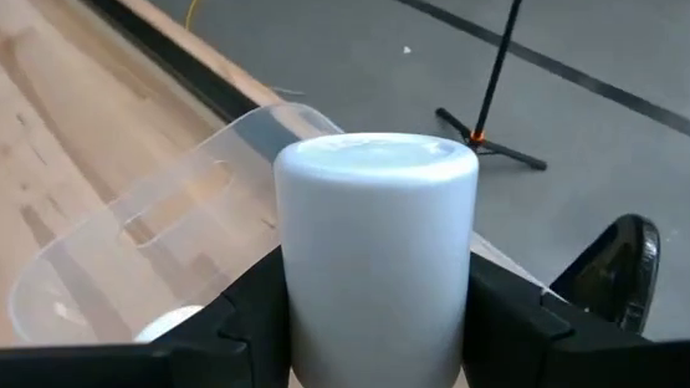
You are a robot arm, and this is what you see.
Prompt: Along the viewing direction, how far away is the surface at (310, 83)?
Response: 152 cm.

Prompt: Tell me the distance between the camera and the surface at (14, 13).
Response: 39 cm.

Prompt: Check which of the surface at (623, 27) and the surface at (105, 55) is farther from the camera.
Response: The surface at (623, 27).

